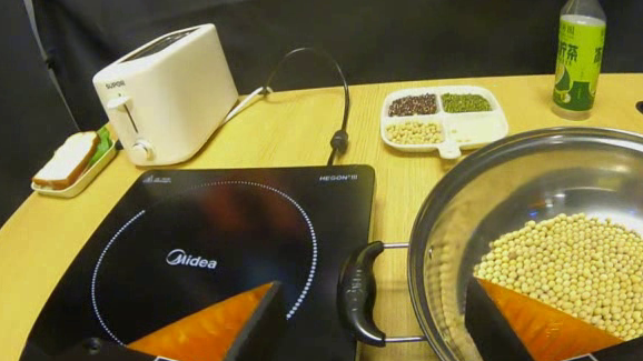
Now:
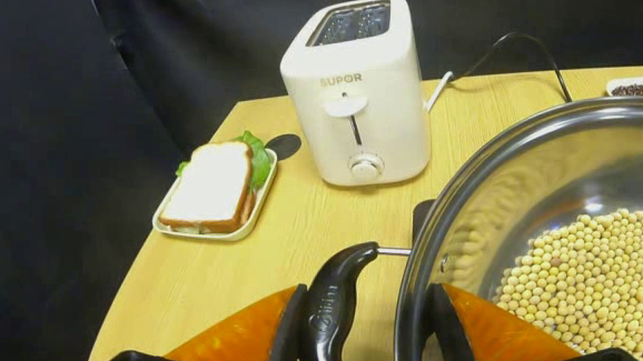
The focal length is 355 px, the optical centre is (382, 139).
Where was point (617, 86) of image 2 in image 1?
[404, 95]
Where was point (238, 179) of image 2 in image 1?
[81, 155]
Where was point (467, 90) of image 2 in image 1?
[275, 102]
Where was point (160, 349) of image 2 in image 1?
[12, 256]
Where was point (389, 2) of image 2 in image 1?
[197, 30]
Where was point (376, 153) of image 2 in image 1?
[149, 141]
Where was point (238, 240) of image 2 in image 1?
[71, 197]
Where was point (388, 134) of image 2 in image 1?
[156, 127]
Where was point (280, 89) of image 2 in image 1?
hidden
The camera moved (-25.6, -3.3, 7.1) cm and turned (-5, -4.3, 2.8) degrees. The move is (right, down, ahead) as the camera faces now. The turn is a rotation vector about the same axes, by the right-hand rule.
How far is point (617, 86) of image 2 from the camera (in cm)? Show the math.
In image 1: (404, 95)
Lens distortion: too large to triangulate
Estimated depth ≈ 40.7 cm
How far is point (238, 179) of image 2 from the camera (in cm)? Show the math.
In image 1: (81, 155)
Lens distortion: too large to triangulate
Estimated depth ≈ 33.2 cm
